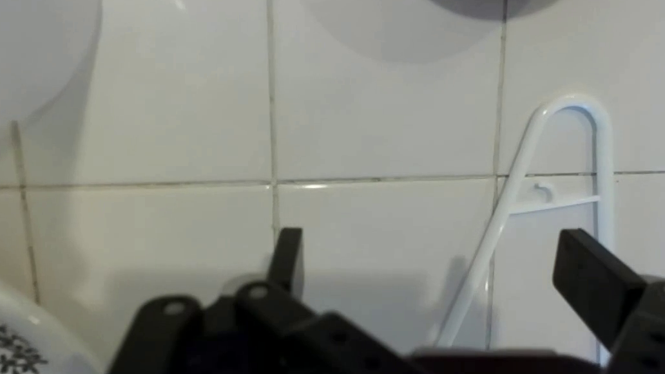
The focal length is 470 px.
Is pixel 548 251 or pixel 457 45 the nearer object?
pixel 457 45

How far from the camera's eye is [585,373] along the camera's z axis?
0.290 ft

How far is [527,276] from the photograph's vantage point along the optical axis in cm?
25.9

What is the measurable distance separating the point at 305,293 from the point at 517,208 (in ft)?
0.399

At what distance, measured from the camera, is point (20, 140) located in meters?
0.220

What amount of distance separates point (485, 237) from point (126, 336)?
0.645ft

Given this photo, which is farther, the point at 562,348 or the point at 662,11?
the point at 562,348

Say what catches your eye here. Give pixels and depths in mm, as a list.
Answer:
- leaf-patterned white bowl (11, 345): 208 mm

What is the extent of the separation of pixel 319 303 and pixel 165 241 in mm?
84

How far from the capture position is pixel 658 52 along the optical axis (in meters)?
0.245

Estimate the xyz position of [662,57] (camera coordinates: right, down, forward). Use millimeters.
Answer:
(173, -68, 246)

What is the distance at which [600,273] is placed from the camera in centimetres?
13.2

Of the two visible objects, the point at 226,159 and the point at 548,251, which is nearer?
the point at 226,159

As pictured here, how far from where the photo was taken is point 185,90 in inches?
8.83

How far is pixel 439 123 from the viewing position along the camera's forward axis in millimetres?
240

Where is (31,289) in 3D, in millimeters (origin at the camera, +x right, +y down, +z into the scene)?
(-144, 49, 230)

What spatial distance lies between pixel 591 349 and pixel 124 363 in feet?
0.886

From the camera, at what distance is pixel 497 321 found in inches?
10.31
